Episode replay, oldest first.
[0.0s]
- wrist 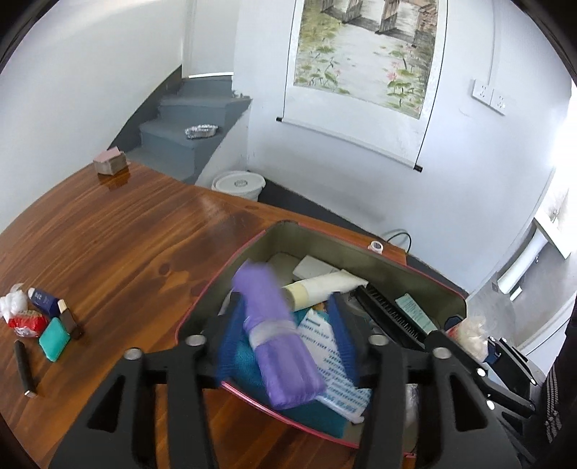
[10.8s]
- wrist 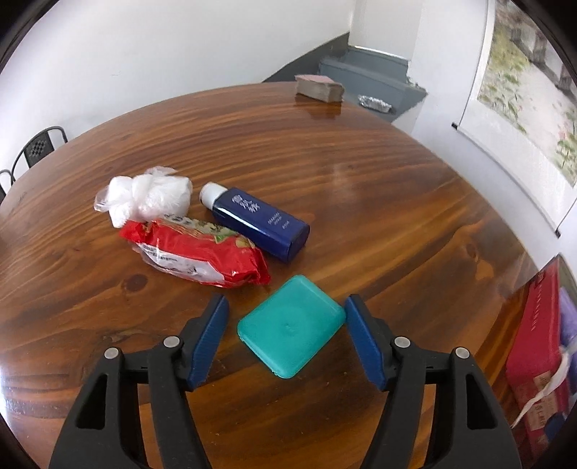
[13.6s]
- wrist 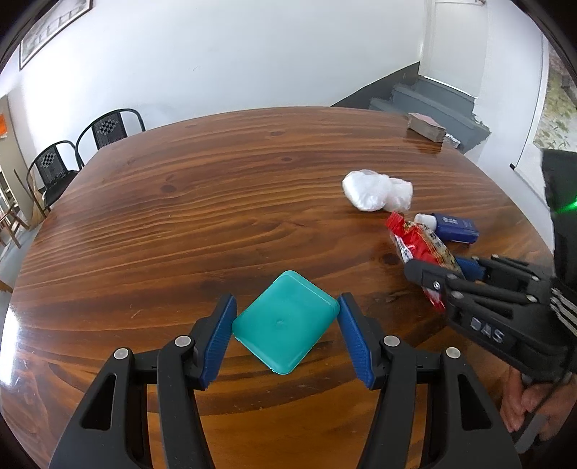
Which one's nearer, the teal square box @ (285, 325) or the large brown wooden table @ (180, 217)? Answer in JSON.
{"value": "teal square box"}
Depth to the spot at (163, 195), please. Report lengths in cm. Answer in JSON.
{"value_cm": 25.5}
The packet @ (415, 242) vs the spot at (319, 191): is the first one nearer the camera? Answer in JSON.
{"value": true}
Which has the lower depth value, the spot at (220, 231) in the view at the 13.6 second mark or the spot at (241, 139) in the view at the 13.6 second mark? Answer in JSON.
{"value": "spot at (220, 231) in the view at the 13.6 second mark"}
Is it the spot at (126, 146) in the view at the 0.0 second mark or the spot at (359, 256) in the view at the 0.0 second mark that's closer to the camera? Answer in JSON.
{"value": "spot at (359, 256) in the view at the 0.0 second mark"}
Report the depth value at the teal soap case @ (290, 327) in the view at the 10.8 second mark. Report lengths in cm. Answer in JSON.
{"value_cm": 10.4}
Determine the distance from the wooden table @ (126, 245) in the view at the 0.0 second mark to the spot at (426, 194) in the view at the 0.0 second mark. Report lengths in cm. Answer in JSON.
{"value_cm": 109.5}
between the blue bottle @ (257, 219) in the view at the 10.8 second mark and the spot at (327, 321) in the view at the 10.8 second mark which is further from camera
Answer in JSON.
{"value": "blue bottle @ (257, 219) in the view at the 10.8 second mark"}
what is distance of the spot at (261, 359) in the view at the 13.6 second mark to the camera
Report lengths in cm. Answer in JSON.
{"value_cm": 9.4}
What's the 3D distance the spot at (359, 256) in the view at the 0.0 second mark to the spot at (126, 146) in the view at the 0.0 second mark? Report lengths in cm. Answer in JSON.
{"value_cm": 200.1}
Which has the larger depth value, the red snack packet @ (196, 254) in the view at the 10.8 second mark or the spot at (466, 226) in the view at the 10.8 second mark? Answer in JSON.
{"value": "spot at (466, 226) in the view at the 10.8 second mark"}
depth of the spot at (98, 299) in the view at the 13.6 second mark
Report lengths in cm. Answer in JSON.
{"value_cm": 15.1}
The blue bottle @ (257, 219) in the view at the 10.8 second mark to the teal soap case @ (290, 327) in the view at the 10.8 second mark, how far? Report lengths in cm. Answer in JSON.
{"value_cm": 7.0}
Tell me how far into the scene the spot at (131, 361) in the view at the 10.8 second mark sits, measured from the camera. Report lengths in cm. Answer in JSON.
{"value_cm": 6.1}
